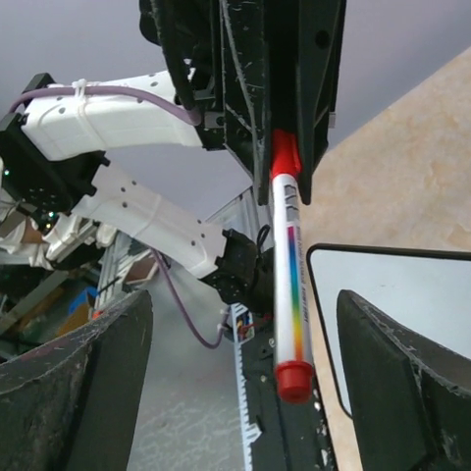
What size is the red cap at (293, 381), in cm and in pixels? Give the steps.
Physical span ≈ 1.1 cm
Opposite edges: (293, 361), (293, 403)
Span in pixels = 403 - 361 = 42 px
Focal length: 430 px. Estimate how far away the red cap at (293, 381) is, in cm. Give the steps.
Distance = focal length · physical span / span in pixels = 430 · 1.1 / 42 = 11.3 cm
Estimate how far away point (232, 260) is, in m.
0.593
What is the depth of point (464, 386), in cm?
6.7
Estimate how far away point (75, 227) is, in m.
1.475
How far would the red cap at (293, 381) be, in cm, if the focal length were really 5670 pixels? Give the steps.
Distance = focal length · physical span / span in pixels = 5670 · 1.1 / 42 = 148.5 cm
